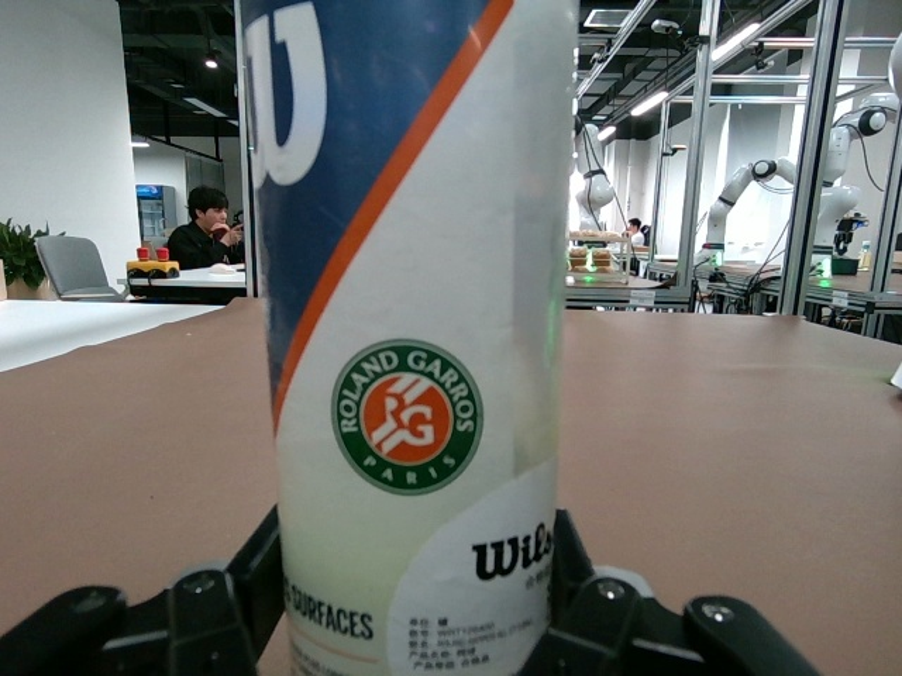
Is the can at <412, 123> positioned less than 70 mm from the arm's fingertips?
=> no
